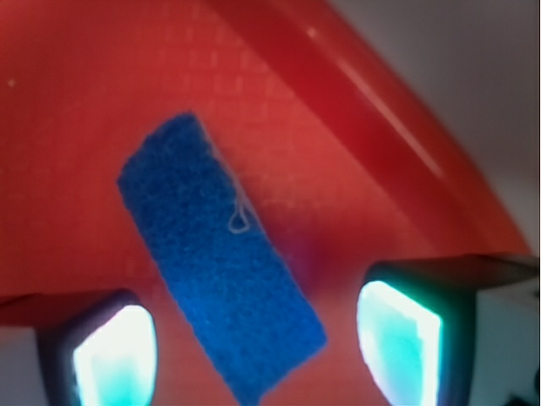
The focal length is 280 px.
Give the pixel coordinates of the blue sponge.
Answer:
[221, 258]

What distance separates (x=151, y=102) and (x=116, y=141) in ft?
0.052

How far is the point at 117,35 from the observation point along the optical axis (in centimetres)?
8.2

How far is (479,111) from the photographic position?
0.289ft

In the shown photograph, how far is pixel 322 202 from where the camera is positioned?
8.6 centimetres

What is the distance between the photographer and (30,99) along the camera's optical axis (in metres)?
0.081

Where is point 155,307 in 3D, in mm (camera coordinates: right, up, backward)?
(-31, -30, -84)

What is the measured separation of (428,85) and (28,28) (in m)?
0.133

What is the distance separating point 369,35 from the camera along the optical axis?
86mm

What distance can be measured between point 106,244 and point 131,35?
65mm

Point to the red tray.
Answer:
(101,92)

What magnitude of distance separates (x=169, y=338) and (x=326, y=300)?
0.164ft

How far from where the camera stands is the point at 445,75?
0.087 m

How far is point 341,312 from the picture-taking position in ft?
0.284

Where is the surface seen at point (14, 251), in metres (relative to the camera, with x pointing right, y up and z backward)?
(-0.076, -0.014, -0.081)

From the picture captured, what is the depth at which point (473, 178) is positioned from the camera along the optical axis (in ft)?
0.290
